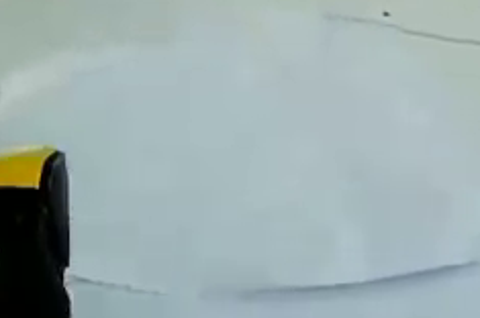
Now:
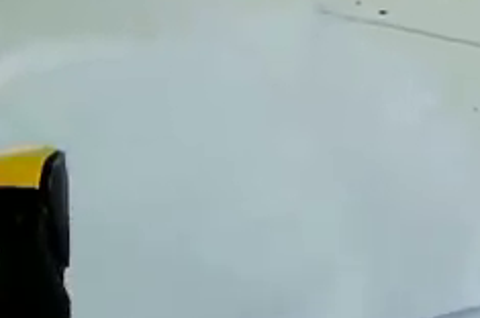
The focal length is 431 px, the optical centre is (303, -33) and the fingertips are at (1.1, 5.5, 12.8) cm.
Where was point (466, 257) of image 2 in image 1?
[455, 229]
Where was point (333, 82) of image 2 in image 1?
[339, 79]
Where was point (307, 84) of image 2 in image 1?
[315, 82]
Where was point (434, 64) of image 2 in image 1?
[433, 61]
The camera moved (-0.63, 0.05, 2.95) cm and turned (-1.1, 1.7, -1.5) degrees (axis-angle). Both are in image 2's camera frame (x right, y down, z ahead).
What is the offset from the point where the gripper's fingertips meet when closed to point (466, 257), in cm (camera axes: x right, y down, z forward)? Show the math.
Match in image 1: (455, 229)
Lens distortion: too large to triangulate
Depth by eye ≈ 14.9 cm
Right of the camera ≈ 7.3 cm
Down from the camera ≈ 12.9 cm
From the fingertips = (right, down, depth) - fingertips = (7.3, 12.9, 14.9) - (1.1, 5.5, 12.8) = (6.2, 7.4, 2.1) cm
If I closed now, would that point be between the fingertips? no
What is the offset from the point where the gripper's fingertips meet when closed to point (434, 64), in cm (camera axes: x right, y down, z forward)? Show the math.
Match in image 1: (433, 61)
Lens distortion: small
Corrected for the turn = (433, 61) rotated by (1.1, -1.7, 1.5) degrees = (416, 55)
Shift in x = 416 - 434 = -18 px
Pixels from centre = 416 - 303 = 113 px
Depth = (focal length × move right - pixels from centre × move ahead) / shift = (431 × (-0.63) - 113 × 2.95) / (-18) = (-271.53 - 333.35) / (-18) = -604.88 / (-18) = 33.6 cm
Right of the camera ≈ 10.7 cm
Down from the camera ≈ 8.0 cm
From the fingertips = (right, down, depth) - fingertips = (10.7, 8.0, 33.6) - (1.1, 5.5, 12.8) = (9.6, 2.5, 20.8) cm
If I closed now, would that point be between the fingertips? no
